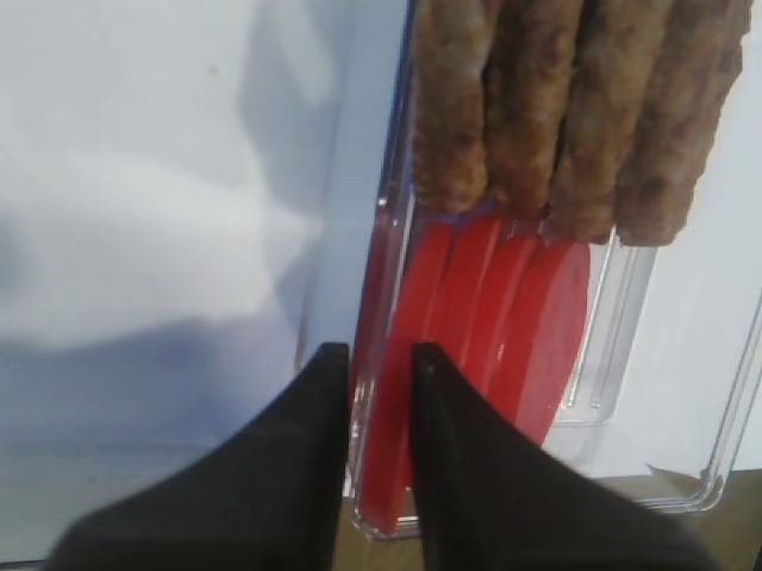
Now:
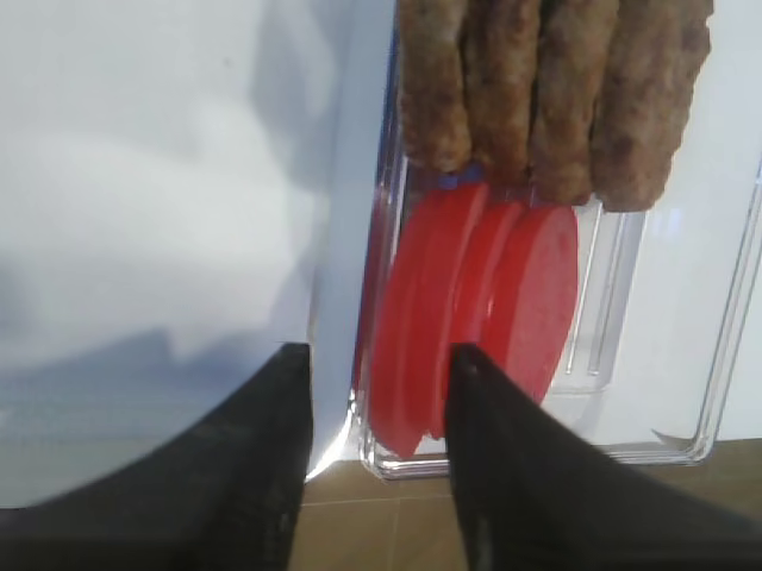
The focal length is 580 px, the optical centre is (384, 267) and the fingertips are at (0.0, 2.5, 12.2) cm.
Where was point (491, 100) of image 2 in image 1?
[514, 138]
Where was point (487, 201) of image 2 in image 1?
[499, 238]
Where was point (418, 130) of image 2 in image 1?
[431, 172]
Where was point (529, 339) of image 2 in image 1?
[539, 377]
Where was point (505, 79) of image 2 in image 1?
[532, 116]
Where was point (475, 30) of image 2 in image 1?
[501, 60]
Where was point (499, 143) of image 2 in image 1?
[519, 181]
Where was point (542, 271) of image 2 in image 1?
[556, 308]
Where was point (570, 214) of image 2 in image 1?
[586, 250]
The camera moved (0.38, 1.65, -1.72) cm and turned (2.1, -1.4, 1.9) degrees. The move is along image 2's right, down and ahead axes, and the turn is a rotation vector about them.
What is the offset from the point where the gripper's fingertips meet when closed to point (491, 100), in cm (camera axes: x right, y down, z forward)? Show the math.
In image 1: (514, 138)
Lens distortion: small
Without the rotation = (514, 138) rotated by (-2.1, 1.4, -1.9) degrees = (524, 155)
Disparity in y = 155 − 100 = 55 px
Pixels from centre = 155 − 267 = -112 px
Depth = (focal length × move down − pixels from centre × move ahead) ÷ disparity = (580 × 1.65 − (-112) × (-1.72)) ÷ 55 = (957 − 192.64) ÷ 55 = 764.36 ÷ 55 = 13.9 cm
Right of the camera = (x − centre x) × depth ÷ focal length = (491 − 384) × 13.9 ÷ 580 = 2.6 cm
Down from the camera = (y − centre y) × depth ÷ focal length = (100 − 267) × 13.9 ÷ 580 = -4.0 cm
From the fingertips = (right, down, depth) − fingertips = (2.6, -4.0, 13.9) − (0.0, 2.5, 12.2) = (2.6, -6.5, 1.7) cm
Is that point where the fingertips would close? no
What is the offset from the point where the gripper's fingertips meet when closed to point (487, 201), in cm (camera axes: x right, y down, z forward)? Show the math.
In image 1: (499, 238)
Lens distortion: small
Without the rotation = (499, 238) rotated by (-2.1, 1.4, -1.9) degrees = (513, 255)
Disparity in y = 255 − 201 = 54 px
Pixels from centre = 255 − 267 = -12 px
Depth = (focal length × move down − pixels from centre × move ahead) ÷ disparity = (580 × 1.65 − (-12) × (-1.72)) ÷ 54 = (957 − 20.64) ÷ 54 = 936.36 ÷ 54 = 17.3 cm
Right of the camera = (x − centre x) × depth ÷ focal length = (487 − 384) × 17.3 ÷ 580 = 3.1 cm
Down from the camera = (y − centre y) × depth ÷ focal length = (201 − 267) × 17.3 ÷ 580 = -2.0 cm
From the fingertips = (right, down, depth) − fingertips = (3.1, -2.0, 17.3) − (0.0, 2.5, 12.2) = (3.1, -4.5, 5.1) cm
Is that point where the fingertips would close? no
